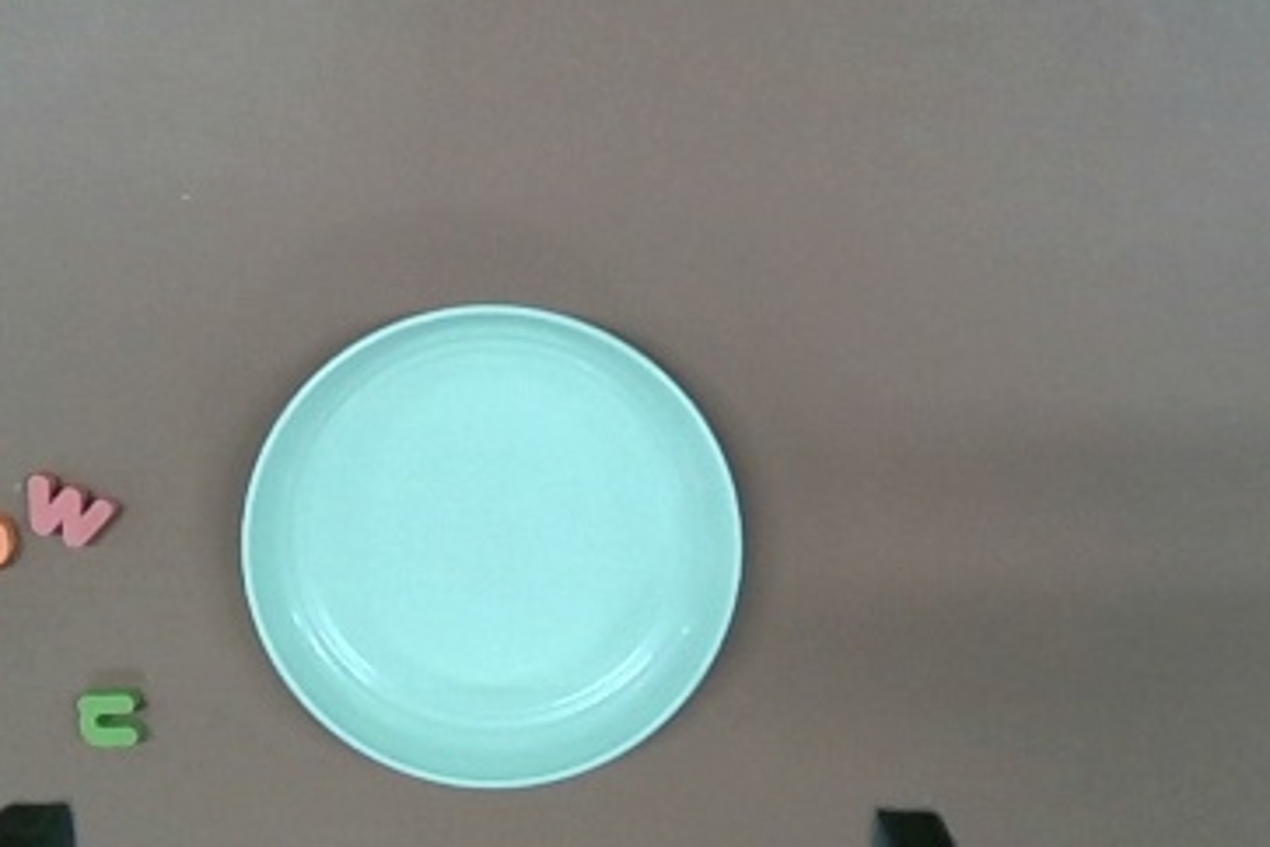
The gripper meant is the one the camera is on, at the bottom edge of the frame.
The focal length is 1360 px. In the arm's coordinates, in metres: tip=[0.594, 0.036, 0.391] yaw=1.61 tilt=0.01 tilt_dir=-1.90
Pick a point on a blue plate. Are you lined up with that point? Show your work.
Blue plate: at (491, 537)
Spot straight below the gripper: (547, 388)
Error right in the picture ≈ -0.024 m
Error up in the picture ≈ -0.062 m
Picture right, in the arm's axes = (cos(yaw), sin(yaw)) = (cos(1.61), sin(1.61)) = (-0.039, 0.999)
Picture up, in the arm's axes = (-sin(yaw), cos(yaw)) = (-0.999, -0.039)
Move = error right × picture right + error up × picture up = -0.024 × (-0.039, 0.999) + (-0.062) × (-0.999, -0.039) = (0.063, -0.022) m
Goal = tip + move = (0.594, 0.036) + (0.063, -0.022) = (0.657, 0.014) m
Distance to move = √(0.063² + (-0.022)²) = 0.067 m
Lined up (within 0.02 m)? 0.067 ≥ 0.02, so no
